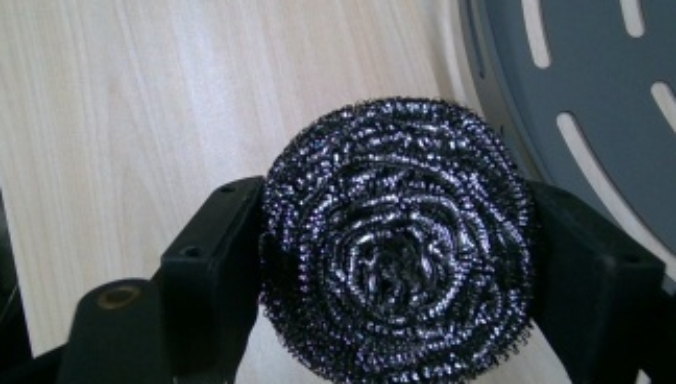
- How far away from the viewer does the spot at <422, 3> sit? Reply in plain English.
- Depth: 199 mm.
- If you measured straight from the spot at <84, 170> to the spot at <92, 207> with a ruler, what would you get? Reply in plain English.
- Best guess: 18 mm.
- What is the depth value of the spot at <84, 170>? Reply in plain English.
- 217 mm.
- Distance of the spot at <612, 84> from the lens? Reply in plain English.
- 188 mm.
- In this image, is the spot at <220, 307> over 100 mm away from the camera? Return a boolean.
- false
- How far back from the lens is the spot at <92, 207>? Reply in plain English.
- Maybe 216 mm.
- depth of the spot at <153, 17>
Reply in plain English.
- 214 mm from the camera.
